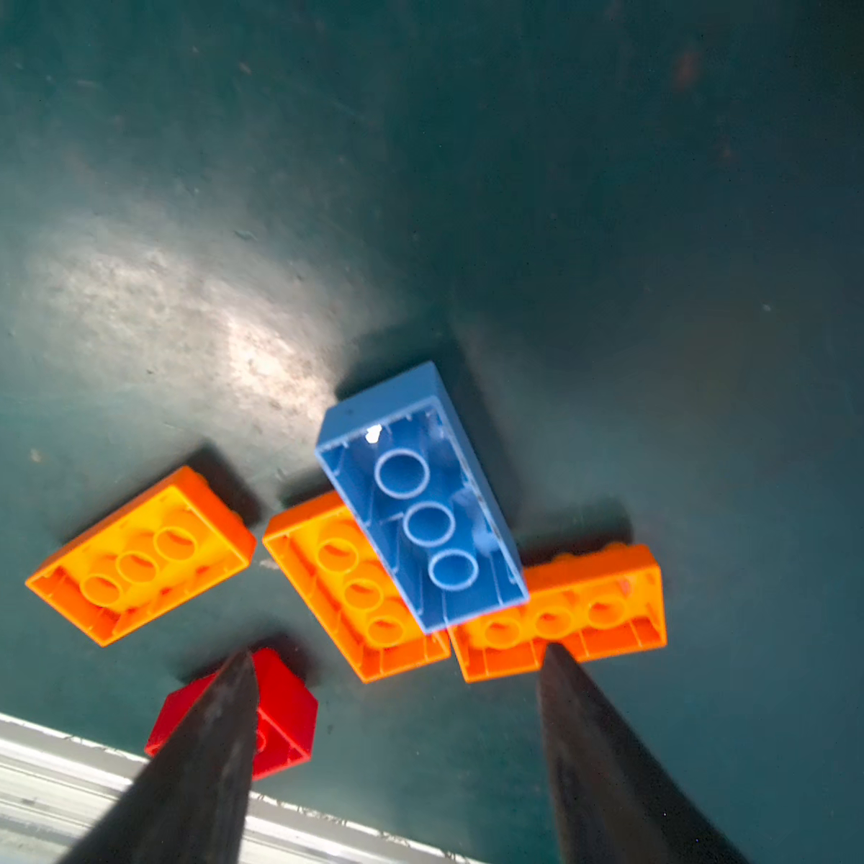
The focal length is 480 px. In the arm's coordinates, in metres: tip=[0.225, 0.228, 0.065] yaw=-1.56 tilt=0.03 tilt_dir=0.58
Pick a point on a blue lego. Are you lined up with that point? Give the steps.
Blue lego: at (396, 457)
Spot straight below the gripper: (387, 559)
Gap right in the picture: about 0.002 m
Gap up in the picture: about 0.025 m
Picture right, in the arm's axes = (cos(yaw), sin(yaw)) = (cos(-1.56), sin(-1.56)) = (0.011, -1.000)
Picture up, in the arm's axes = (-sin(yaw), cos(yaw)) = (1.000, 0.011)
Move = gap right * picture right + gap up * picture up = 0.002 * (0.011, -1.000) + 0.025 * (1.000, 0.011) = (0.025, -0.002) m
Goal = tip + move = (0.225, 0.228) + (0.025, -0.002) = (0.250, 0.226) m
Distance to move = sqrt(0.025^2 + (-0.002)^2) = 0.025 m
Lined up (within 0.02 m)? 0.025 >= 0.02, so no
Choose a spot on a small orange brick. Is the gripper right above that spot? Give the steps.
Small orange brick: at (593, 607)
Spot straight below the gripper: (387, 559)
Gap right in the picture: about 0.067 m
Gap up in the picture: about -0.032 m
Picture right, in the arm's axes = (cos(yaw), sin(yaw)) = (cos(-1.56), sin(-1.56)) = (0.011, -1.000)
Picture up, in the arm's axes = (-sin(yaw), cos(yaw)) = (1.000, 0.011)
Move = gap right * picture right + gap up * picture up = 0.067 * (0.011, -1.000) + (-0.032) * (1.000, 0.011) = (-0.031, -0.067) m
Goal = tip + move = (0.225, 0.228) + (-0.031, -0.067) = (0.194, 0.161) m
Distance to move = sqrt((-0.031)^2 + (-0.067)^2) = 0.074 m
Lined up (within 0.02 m)? 0.074 >= 0.02, so no
